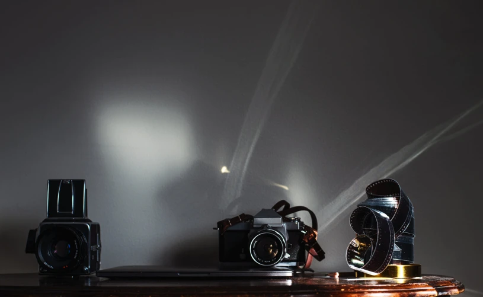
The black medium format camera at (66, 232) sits 128 cm from the camera.
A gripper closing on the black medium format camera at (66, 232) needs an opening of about 12 cm.
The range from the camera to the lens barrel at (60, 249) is 129 cm.
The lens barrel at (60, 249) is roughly 8 cm across.
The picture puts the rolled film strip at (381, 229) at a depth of 117 cm.
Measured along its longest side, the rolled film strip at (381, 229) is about 15 cm.
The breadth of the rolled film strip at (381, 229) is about 10 cm.
